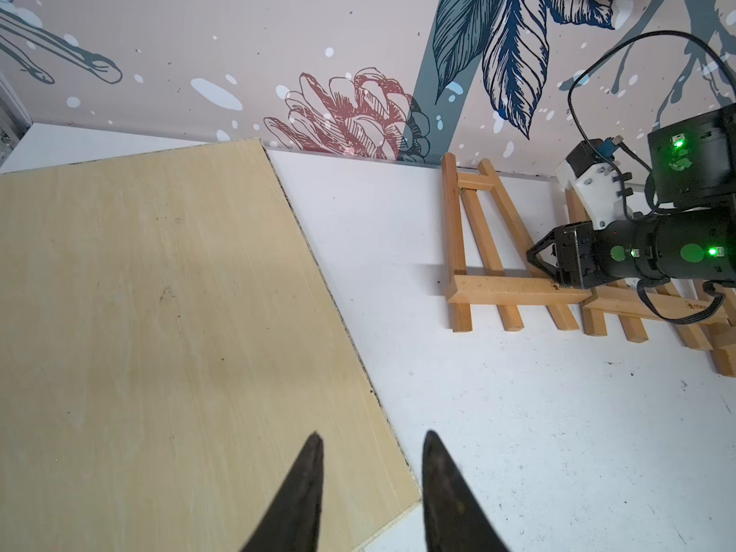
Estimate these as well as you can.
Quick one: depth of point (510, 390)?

347mm

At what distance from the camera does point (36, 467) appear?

229mm

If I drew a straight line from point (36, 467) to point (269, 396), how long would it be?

163mm

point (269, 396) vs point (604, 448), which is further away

point (604, 448)

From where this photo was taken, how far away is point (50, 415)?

245mm

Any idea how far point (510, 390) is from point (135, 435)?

356mm

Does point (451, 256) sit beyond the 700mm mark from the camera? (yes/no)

no

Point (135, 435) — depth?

249mm

